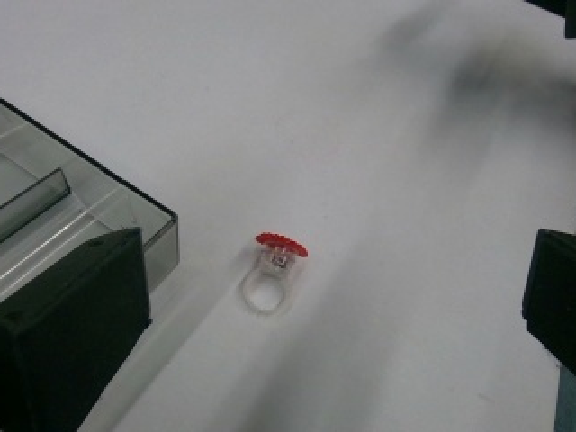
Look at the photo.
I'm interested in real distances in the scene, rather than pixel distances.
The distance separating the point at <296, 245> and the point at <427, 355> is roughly 0.076 m.
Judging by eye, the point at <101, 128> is 0.213 m from the camera.
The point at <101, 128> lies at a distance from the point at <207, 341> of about 0.131 m.
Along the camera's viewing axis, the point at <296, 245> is 0.169 m out.
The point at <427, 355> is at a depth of 0.170 m.
